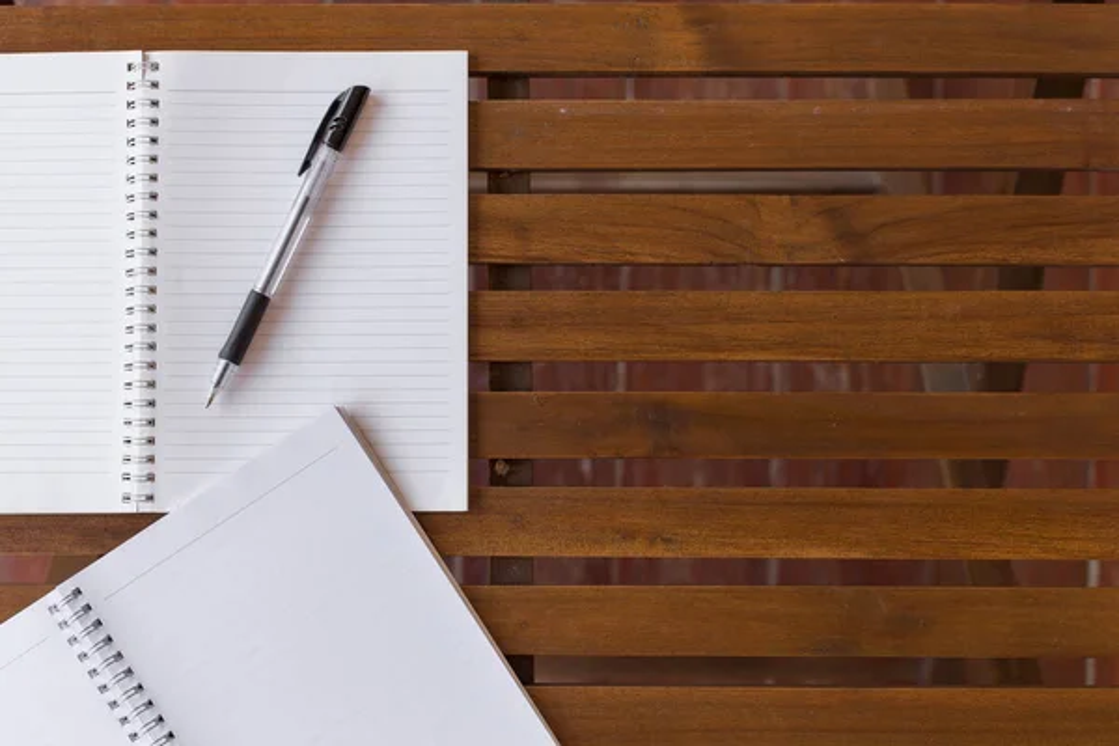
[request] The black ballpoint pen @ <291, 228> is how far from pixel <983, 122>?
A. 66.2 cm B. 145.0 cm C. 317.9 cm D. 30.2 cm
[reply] D
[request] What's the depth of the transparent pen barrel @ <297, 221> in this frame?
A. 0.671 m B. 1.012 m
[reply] A
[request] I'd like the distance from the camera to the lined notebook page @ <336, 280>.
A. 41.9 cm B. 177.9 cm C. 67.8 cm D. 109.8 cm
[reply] C
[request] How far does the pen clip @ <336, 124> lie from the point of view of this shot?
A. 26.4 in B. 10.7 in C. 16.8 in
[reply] A
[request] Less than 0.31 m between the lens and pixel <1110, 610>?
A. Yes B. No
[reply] B
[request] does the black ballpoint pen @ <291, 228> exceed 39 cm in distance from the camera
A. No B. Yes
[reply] B
